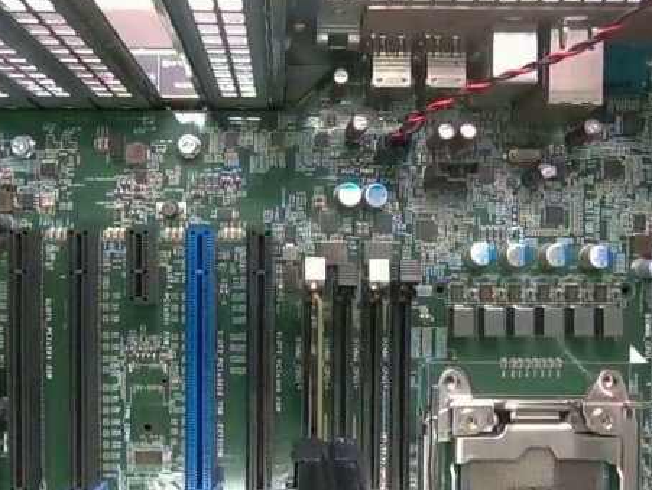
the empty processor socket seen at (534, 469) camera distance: 20.0 centimetres.
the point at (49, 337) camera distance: 19.2 centimetres.
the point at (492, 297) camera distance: 20.4 centimetres.
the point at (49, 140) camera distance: 19.5 centimetres.
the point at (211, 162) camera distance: 19.9 centimetres.
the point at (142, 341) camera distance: 19.5 centimetres.
